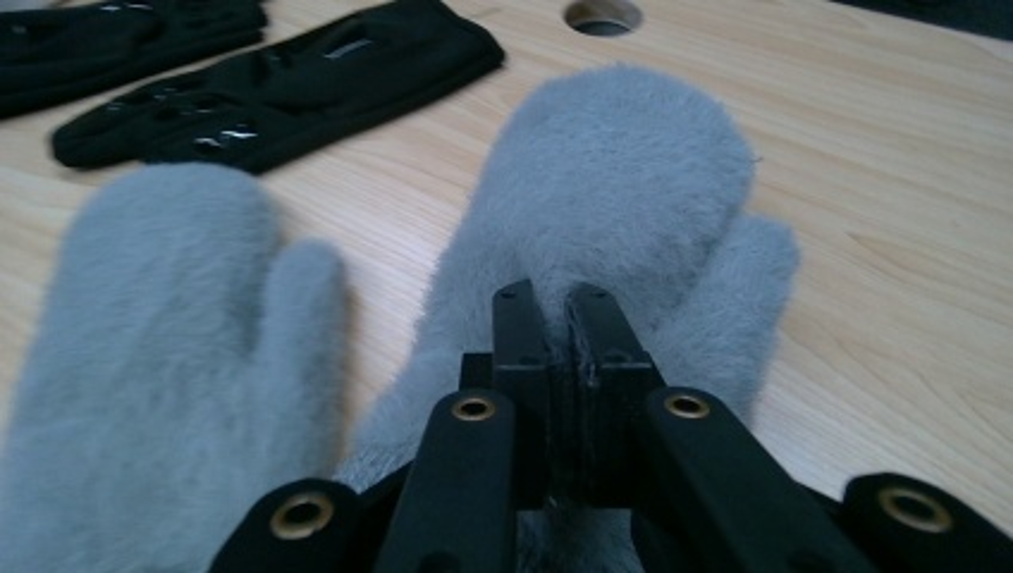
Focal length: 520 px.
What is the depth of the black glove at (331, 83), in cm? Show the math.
Actual size ~ 21.5 cm
Edge pixels: (91, 166), (484, 31)
Size in the image = sqrt((484 - 91)**2 + (166 - 31)**2) = 416 px
Distance from the camera = focal length * actual size / size in the image = 520 * 21.5 / 416 = 26.9 cm
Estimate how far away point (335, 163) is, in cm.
25.5
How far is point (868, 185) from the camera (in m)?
0.24
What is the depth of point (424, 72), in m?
0.28
